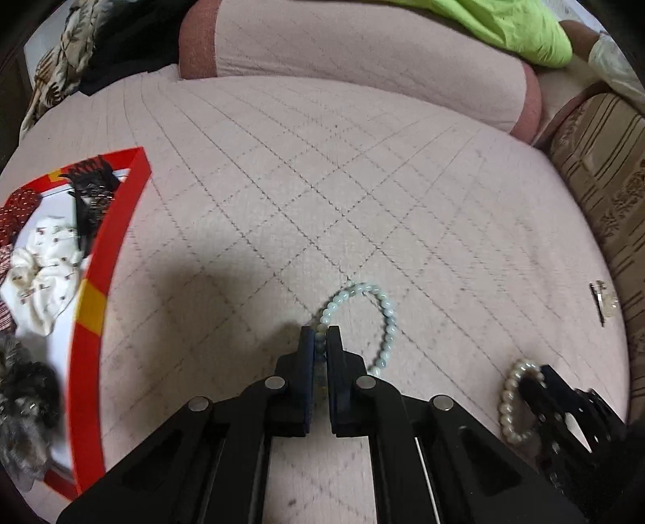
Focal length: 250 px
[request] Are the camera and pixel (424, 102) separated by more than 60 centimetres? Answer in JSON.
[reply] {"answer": false}
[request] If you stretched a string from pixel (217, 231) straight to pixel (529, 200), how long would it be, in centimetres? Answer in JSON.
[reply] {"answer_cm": 36.4}
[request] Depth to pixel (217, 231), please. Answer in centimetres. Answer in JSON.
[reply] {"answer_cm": 15.4}
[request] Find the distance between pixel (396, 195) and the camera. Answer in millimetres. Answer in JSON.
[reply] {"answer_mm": 193}
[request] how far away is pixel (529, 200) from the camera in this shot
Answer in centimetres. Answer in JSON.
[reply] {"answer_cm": 23.4}
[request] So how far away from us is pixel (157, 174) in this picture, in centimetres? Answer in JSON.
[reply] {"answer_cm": 17.1}
